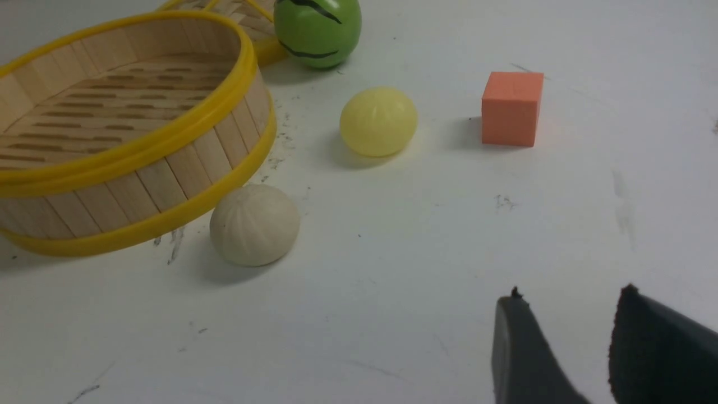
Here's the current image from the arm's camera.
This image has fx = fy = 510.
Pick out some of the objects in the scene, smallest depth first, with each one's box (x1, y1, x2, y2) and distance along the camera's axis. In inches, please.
beige round ball: [210, 185, 300, 267]; 11.4 in
orange cube: [482, 72, 544, 147]; 12.7 in
yellow round ball: [340, 87, 418, 157]; 13.4 in
bamboo steamer basket: [0, 11, 277, 256]; 15.1 in
green striped toy watermelon: [274, 0, 361, 68]; 16.3 in

